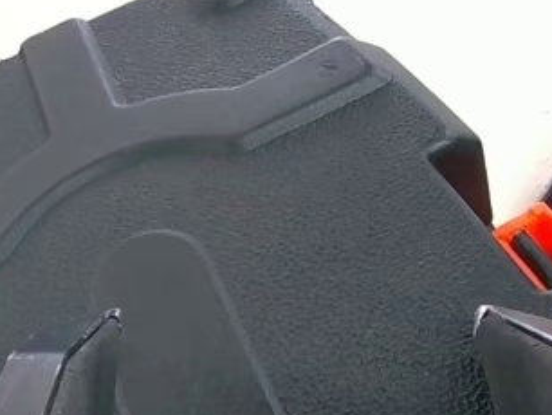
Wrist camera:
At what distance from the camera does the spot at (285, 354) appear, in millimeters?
111
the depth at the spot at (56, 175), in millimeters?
159
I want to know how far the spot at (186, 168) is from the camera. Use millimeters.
150
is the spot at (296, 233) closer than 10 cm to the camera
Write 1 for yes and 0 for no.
0
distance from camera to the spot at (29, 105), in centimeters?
18.7
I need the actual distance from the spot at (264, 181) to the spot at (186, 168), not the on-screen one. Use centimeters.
1.9
